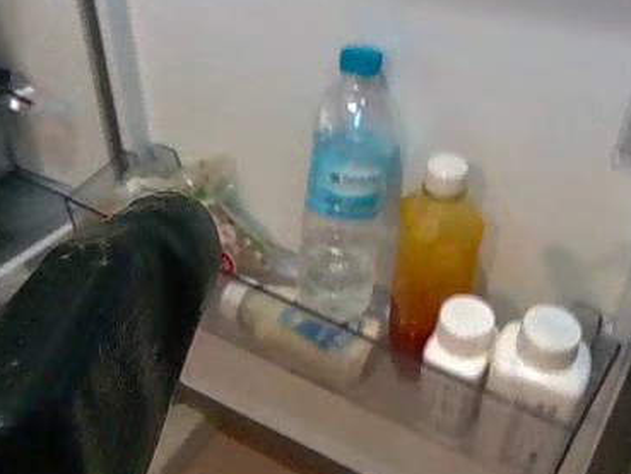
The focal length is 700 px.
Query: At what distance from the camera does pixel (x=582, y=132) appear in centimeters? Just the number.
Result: 44.9
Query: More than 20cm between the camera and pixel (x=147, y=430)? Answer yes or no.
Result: no
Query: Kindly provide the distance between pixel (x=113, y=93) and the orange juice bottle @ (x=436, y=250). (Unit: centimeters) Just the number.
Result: 35.2
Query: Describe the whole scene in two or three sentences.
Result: A transparent door shelf, apparently in a refrigerator, holds a clear water bottle with a blue cap and label, a bottle of orange liquid with a white cap, and two white bottles at the right. Another pale bottle lies on its side at the front, with a crumpled clear package behind it. A dark gripper finger covers the lower left of the view.
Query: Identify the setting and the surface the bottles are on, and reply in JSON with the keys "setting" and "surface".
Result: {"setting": "inside of what looks like a refrigerator door", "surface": "transparent door shelf"}
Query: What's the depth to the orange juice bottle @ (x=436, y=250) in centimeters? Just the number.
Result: 49.7
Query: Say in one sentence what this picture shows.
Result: Several bottles and a clear plastic package sit in what looks like a fridge door shelf, with a dark gripper finger reaching in from the left.
